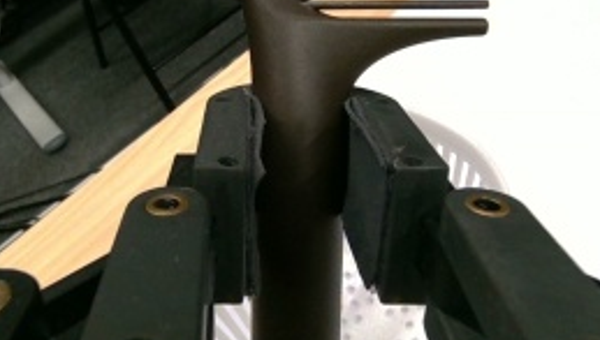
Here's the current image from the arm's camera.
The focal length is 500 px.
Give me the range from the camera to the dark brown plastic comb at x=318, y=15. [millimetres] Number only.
98

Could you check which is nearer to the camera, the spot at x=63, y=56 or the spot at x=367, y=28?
spot at x=367, y=28

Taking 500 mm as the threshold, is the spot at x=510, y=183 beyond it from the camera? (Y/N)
N

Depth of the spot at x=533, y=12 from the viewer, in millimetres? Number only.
391

